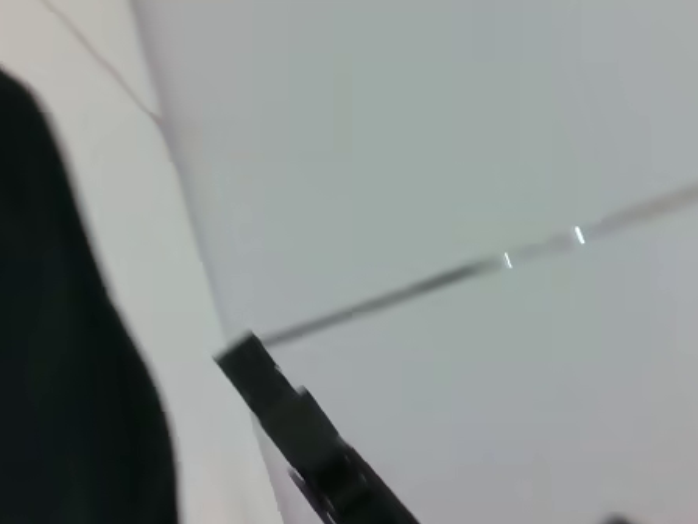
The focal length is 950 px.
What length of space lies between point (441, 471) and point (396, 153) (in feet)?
0.77

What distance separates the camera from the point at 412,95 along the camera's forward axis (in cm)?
71.7

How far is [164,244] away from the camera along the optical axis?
0.63m

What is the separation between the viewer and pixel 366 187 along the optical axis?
2.329ft

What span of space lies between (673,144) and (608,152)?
4.6cm

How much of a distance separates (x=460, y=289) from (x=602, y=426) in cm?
13.5

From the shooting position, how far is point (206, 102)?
736 millimetres

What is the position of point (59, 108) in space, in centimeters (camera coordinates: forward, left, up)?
(51.3, 15.6, 8.3)

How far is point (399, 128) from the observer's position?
2.342 feet

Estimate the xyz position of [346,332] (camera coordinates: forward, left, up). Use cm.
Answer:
(69.4, 0.2, -5.2)

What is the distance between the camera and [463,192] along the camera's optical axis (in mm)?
701

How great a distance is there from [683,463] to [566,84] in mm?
281

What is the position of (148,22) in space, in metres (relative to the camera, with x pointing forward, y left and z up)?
(0.752, 0.159, 0.190)

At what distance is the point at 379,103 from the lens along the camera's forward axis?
28.30 inches

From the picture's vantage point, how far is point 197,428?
54.8 centimetres

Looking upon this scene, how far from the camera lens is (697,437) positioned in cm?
65.4

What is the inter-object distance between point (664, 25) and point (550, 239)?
18.1cm

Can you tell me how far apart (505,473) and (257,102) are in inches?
13.03
